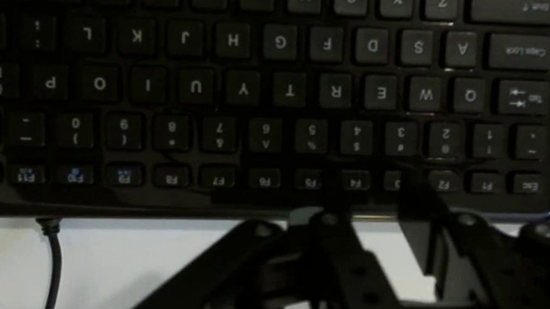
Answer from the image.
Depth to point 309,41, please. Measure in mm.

about 186 mm

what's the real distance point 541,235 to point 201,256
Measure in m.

about 0.086 m

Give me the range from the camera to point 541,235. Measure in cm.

about 11.6 cm

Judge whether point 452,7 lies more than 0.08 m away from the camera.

yes

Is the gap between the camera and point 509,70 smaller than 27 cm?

yes

